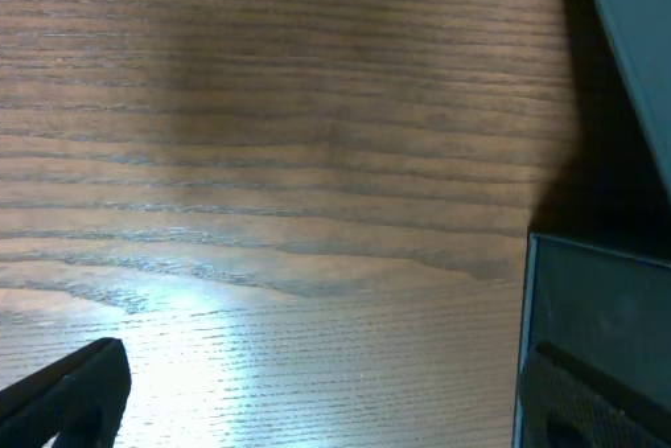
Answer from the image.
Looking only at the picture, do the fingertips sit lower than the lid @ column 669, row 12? Yes.
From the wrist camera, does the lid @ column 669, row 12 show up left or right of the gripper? Right!
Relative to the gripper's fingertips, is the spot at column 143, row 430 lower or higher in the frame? Lower.
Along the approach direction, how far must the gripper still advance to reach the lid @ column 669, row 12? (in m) Approximately 0.120 m.
